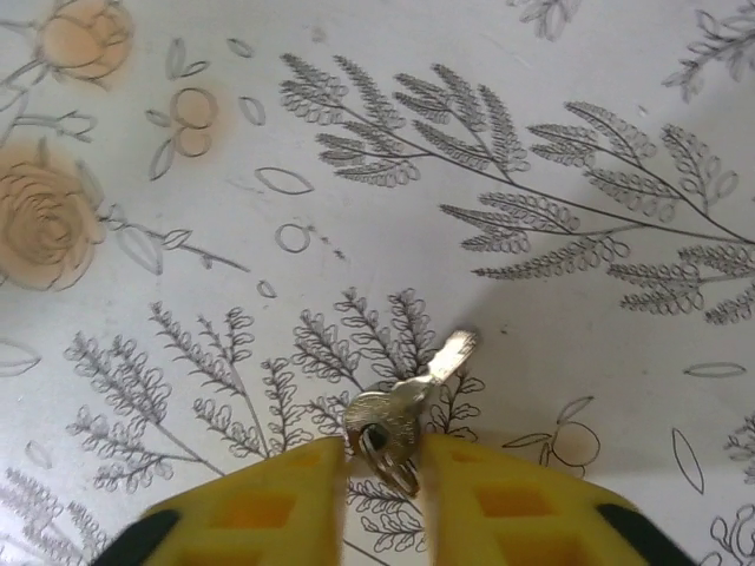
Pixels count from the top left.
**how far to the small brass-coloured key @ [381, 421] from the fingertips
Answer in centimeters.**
0.8 centimeters

